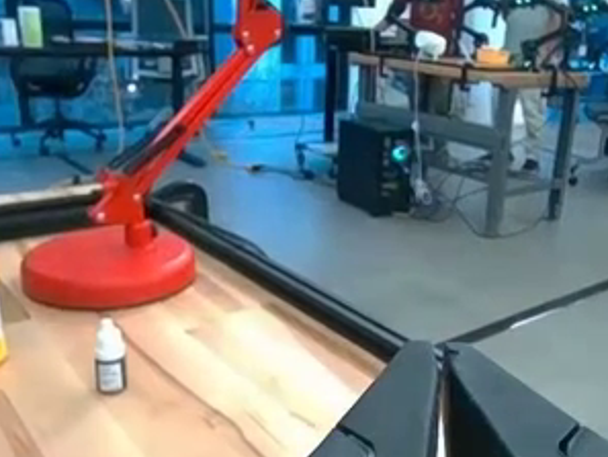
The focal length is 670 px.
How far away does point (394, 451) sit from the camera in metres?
0.067

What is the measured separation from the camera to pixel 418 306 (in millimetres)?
2300

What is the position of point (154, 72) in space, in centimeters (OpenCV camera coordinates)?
(-83.6, -88.4, 401.2)

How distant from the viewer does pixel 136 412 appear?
42.8cm

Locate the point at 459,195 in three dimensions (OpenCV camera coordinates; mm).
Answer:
(869, -181, 3643)

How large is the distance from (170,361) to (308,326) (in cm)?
11.4

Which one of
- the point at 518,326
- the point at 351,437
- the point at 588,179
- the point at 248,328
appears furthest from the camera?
the point at 588,179

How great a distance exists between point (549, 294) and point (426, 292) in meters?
0.478

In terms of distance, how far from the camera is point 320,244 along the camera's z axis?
2847mm

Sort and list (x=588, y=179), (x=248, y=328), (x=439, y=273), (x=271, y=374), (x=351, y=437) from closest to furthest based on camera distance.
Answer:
(x=351, y=437) < (x=271, y=374) < (x=248, y=328) < (x=439, y=273) < (x=588, y=179)

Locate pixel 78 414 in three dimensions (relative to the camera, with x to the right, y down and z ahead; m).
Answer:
(-0.138, 0.116, 0.426)

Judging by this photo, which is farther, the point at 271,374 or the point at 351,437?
the point at 271,374

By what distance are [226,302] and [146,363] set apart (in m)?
0.115

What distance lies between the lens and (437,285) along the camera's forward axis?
2466mm

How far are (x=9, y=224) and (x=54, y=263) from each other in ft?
0.515

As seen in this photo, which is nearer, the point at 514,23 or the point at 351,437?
the point at 351,437

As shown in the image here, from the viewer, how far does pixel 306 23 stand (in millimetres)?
4152

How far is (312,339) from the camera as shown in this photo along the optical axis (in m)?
0.527

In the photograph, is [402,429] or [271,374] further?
[271,374]

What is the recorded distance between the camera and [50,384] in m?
0.460

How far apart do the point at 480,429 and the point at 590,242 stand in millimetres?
3193

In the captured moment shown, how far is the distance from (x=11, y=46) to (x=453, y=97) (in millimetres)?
2196

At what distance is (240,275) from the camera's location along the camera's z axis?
643mm
